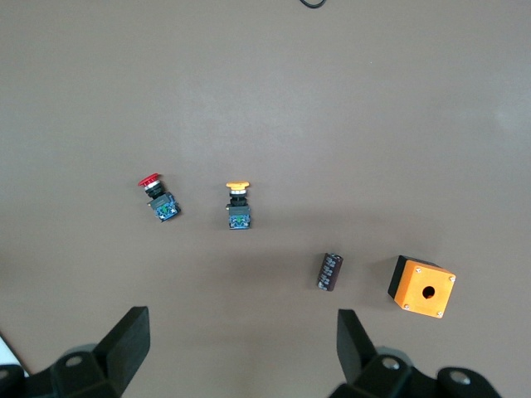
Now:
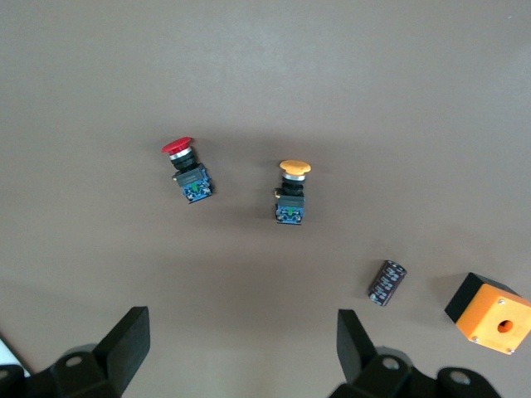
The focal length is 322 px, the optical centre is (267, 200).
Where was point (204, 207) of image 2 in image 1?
[173, 224]
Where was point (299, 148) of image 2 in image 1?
[240, 171]
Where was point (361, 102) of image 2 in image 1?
[279, 132]
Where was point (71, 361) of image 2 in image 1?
on the gripper
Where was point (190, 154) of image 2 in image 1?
[158, 185]
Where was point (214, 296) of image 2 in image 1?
[192, 301]
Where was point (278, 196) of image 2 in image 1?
[227, 208]
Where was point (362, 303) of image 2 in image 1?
[316, 292]
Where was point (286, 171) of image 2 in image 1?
[231, 188]
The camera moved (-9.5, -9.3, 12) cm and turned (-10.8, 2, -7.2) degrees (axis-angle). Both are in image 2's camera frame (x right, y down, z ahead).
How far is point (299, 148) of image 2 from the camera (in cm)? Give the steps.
Match in image 1: (240, 171)
Lens distortion: small
With the camera's turn undone = (240, 171) rotated by (10.8, -2, 7.2) degrees = (235, 104)
Disparity in x = 235 - 299 = -64 px
Pixels from centre = 235 - 267 = -32 px
Depth = (focal length * move right - pixels from centre * move ahead) / disparity = (322 * (-9.5) - (-32) * 12) / (-64) = (-3059 - (-384)) / (-64) = -2675 / (-64) = 41.8 cm
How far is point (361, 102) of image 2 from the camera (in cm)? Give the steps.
Match in image 1: (279, 132)
Lens distortion: small
With the camera's turn undone = (279, 132) rotated by (10.8, -2, 7.2) degrees = (281, 67)
Disparity in x = 281 - 361 = -80 px
Pixels from centre = 281 - 267 = 14 px
Depth = (focal length * move right - pixels from centre * move ahead) / disparity = (322 * (-9.5) - 14 * 12) / (-80) = (-3059 - 168) / (-80) = -3227 / (-80) = 40.3 cm
